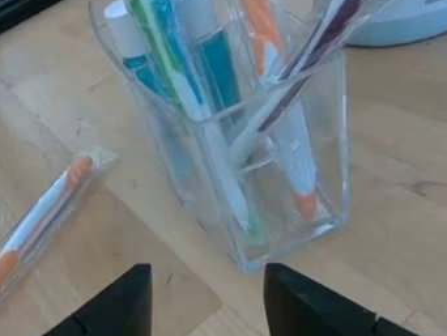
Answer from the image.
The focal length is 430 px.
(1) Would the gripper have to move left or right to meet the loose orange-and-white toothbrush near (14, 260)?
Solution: Left.
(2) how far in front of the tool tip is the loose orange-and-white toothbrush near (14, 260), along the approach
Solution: Roughly 0.107 metres.
